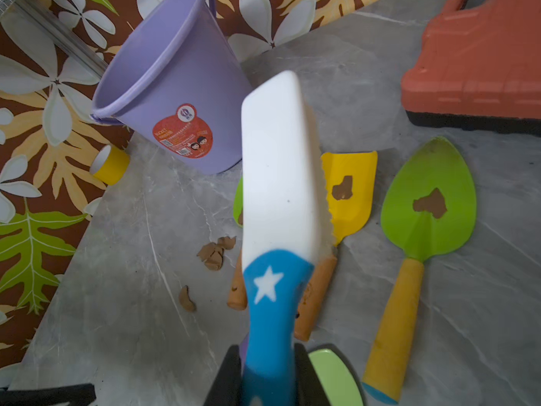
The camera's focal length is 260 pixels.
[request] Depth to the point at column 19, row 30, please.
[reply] Relative to the camera, the point at column 19, row 30 sits at a depth of 0.581 m.
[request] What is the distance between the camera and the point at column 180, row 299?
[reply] Relative to the camera, the point at column 180, row 299 sits at a depth of 0.351 m.
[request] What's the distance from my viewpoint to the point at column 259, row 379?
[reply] From where the picture was taken, the point at column 259, row 379 is about 0.073 m away.
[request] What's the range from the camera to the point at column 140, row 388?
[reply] The distance between the camera and the point at column 140, row 388 comes out to 0.322 m.
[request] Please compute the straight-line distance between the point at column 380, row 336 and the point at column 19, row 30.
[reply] Straight-line distance, the point at column 380, row 336 to the point at column 19, row 30: 0.885 m.
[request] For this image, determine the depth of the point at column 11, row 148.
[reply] The point at column 11, row 148 is at a depth of 0.557 m.
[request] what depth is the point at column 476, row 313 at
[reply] The distance between the camera and the point at column 476, row 313 comes out to 0.194 m.
